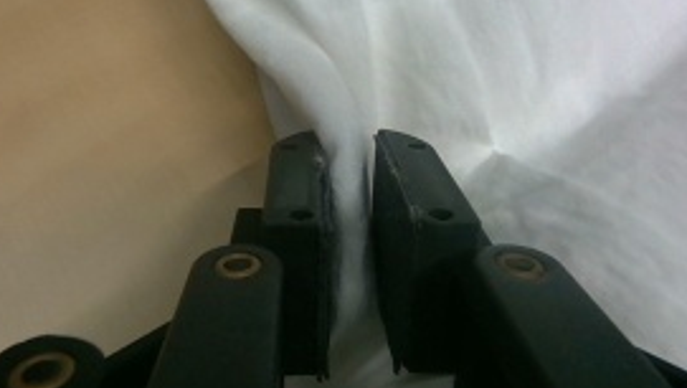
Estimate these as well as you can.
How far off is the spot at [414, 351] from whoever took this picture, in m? 0.083 metres
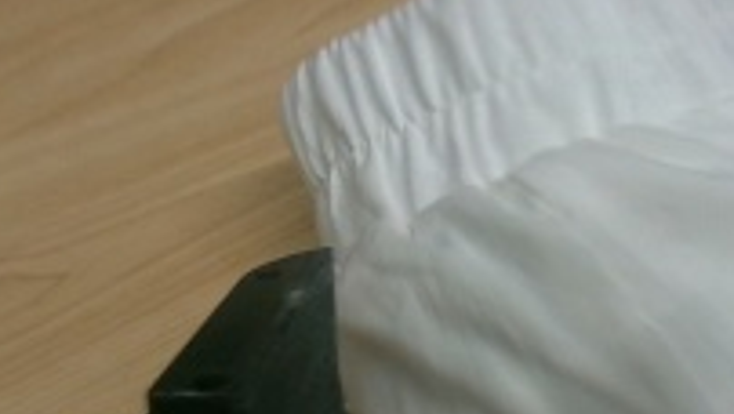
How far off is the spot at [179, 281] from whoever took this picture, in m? 0.185 metres
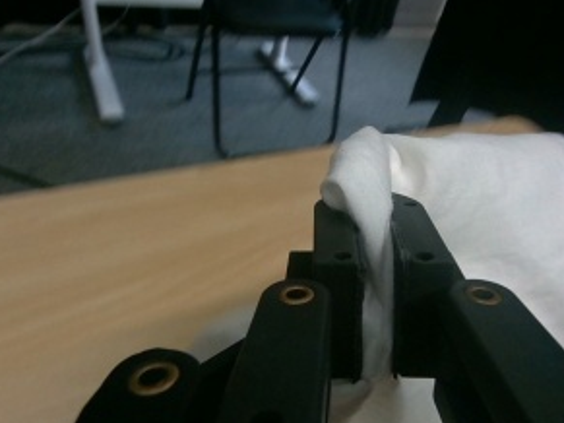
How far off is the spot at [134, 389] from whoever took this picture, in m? 0.057 metres
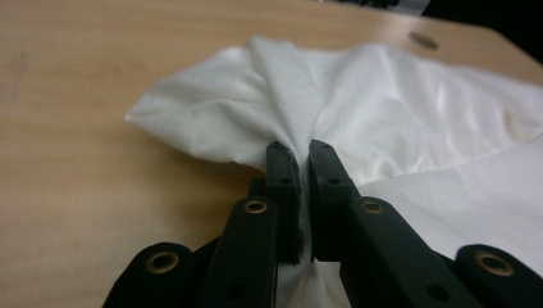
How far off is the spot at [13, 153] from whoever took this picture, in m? 0.156 metres
